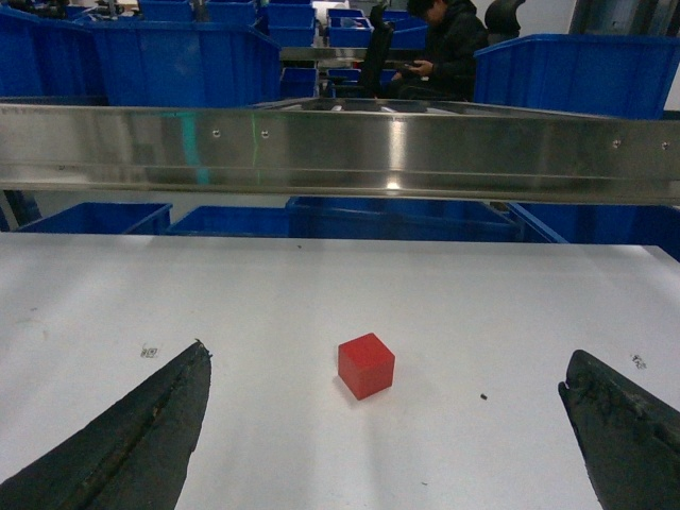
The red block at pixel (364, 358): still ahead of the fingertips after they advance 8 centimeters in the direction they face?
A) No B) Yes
B) Yes

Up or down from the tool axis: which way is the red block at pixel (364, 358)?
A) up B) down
B) down

